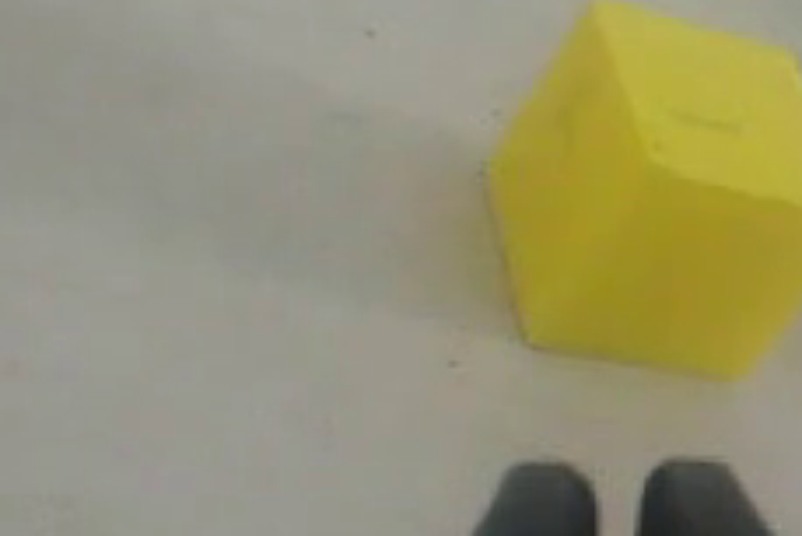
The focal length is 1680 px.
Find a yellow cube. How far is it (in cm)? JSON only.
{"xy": [670, 197], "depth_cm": 36.7}
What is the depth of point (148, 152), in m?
0.38
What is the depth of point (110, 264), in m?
0.35
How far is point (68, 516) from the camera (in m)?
0.30
